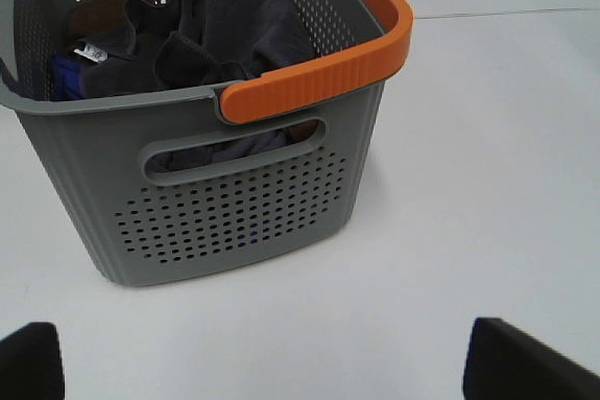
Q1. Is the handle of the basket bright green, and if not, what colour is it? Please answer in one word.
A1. Orange

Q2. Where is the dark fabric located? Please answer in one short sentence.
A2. The dark fabric is in the basket.

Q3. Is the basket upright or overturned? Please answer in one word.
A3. Upright

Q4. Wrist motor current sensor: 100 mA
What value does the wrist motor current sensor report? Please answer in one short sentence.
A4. The wrist motor current sensor reports 100 mA.

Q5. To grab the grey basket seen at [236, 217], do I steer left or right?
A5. left

